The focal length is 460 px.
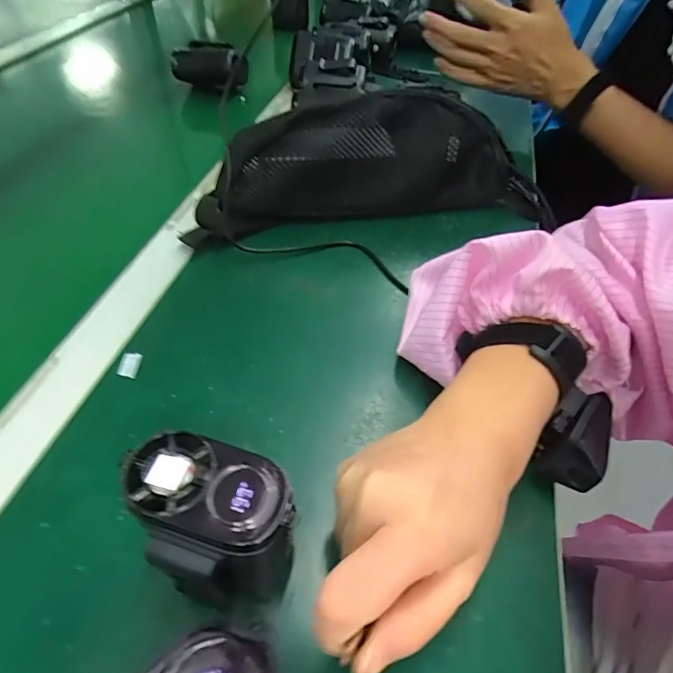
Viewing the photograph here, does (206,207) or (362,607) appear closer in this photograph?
(362,607)

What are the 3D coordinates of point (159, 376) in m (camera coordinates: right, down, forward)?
(-0.120, 0.027, 0.310)

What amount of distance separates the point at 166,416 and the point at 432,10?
0.51 m

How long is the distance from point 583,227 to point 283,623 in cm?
31.6

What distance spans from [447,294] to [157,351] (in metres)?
0.20

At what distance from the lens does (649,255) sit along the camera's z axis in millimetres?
264

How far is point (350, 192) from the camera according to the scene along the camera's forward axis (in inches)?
16.51

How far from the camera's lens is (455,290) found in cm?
28.1

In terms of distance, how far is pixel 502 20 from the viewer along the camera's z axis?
482 mm

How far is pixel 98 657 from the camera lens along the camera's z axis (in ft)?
0.68

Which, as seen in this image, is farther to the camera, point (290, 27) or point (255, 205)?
point (290, 27)

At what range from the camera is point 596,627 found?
35.4cm

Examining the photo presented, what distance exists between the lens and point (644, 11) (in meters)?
0.51

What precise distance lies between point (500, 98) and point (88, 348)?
527mm

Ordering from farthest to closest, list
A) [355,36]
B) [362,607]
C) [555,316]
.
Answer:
[355,36], [555,316], [362,607]

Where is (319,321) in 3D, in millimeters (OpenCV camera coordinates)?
(-13, -12, 350)

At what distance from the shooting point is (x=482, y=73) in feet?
1.71

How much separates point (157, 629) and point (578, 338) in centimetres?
26.8

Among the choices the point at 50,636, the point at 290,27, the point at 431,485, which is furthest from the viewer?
the point at 290,27

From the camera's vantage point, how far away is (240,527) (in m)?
0.17

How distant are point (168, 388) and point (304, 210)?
20.9 cm

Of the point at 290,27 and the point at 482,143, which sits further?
the point at 290,27

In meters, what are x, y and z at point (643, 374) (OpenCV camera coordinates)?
(0.191, 0.024, 0.284)
